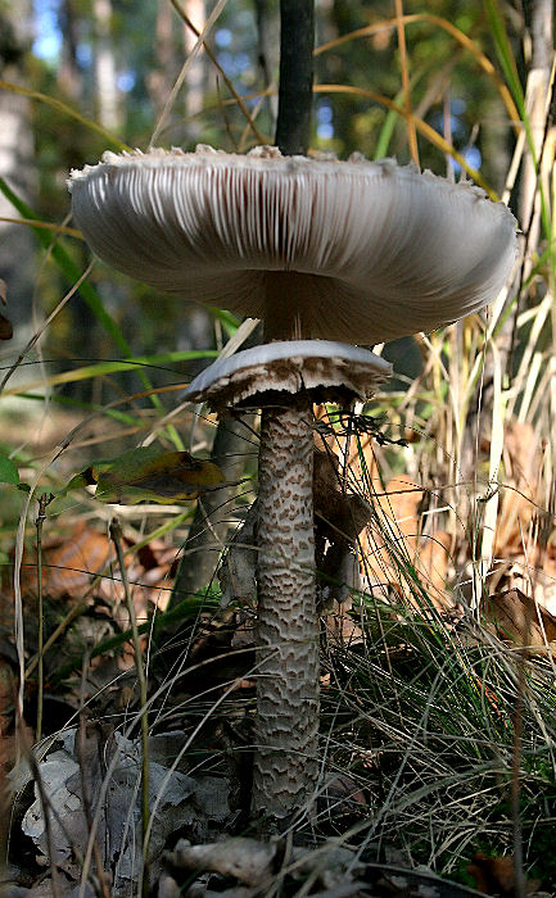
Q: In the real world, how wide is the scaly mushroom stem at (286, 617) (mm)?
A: About 21mm
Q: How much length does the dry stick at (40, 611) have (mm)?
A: About 94mm
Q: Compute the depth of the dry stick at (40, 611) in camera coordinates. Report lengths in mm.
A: About 317mm
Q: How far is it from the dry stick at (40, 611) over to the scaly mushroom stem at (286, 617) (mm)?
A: About 89mm
